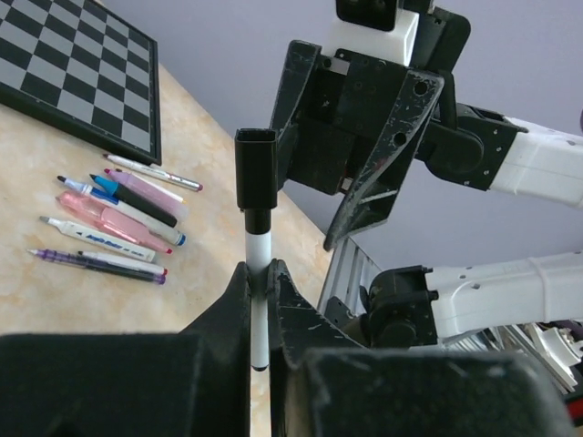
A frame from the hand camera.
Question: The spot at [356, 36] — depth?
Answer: It's roughly 27.1 cm from the lens.

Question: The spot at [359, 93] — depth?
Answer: It's roughly 26.7 cm from the lens.

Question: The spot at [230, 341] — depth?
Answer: It's roughly 7.5 cm from the lens.

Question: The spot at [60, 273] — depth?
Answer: It's roughly 30.7 cm from the lens.

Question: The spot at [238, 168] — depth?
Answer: It's roughly 12.2 cm from the lens.

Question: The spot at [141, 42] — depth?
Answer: It's roughly 61.3 cm from the lens.

